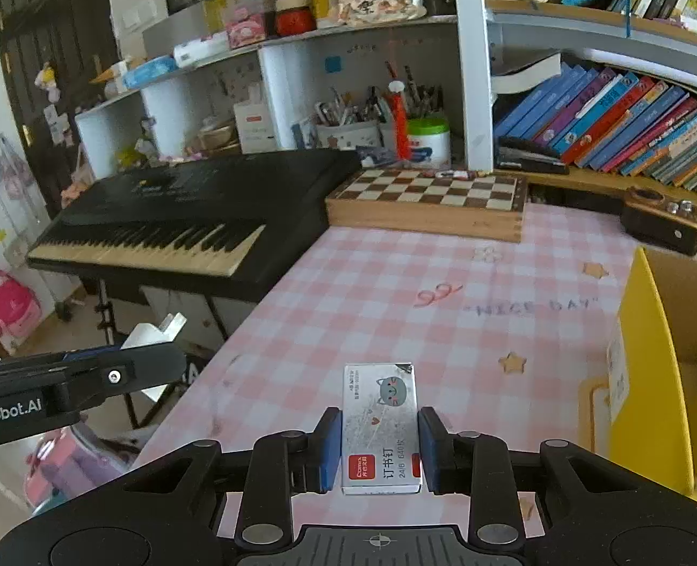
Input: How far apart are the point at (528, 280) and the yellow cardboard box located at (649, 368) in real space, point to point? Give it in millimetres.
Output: around 245mm
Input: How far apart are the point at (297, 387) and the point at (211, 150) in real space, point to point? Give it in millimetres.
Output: around 829mm
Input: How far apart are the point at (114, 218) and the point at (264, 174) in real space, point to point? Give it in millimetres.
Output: around 396mm
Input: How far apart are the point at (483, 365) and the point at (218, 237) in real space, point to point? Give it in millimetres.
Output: around 458mm
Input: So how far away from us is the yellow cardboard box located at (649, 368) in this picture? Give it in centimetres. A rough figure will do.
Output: around 20cm
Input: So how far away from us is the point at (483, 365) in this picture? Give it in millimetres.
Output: around 344mm
